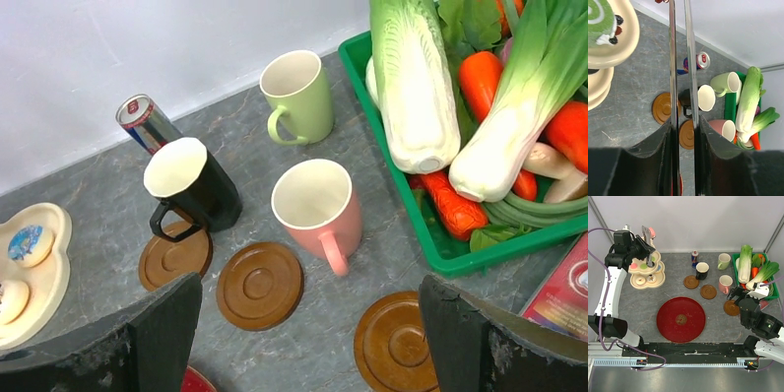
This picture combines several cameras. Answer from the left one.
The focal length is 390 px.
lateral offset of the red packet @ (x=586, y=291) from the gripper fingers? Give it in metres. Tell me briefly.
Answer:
Maybe 0.232 meters right.
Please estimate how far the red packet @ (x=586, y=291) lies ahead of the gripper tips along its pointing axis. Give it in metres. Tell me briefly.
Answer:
0.084 meters.
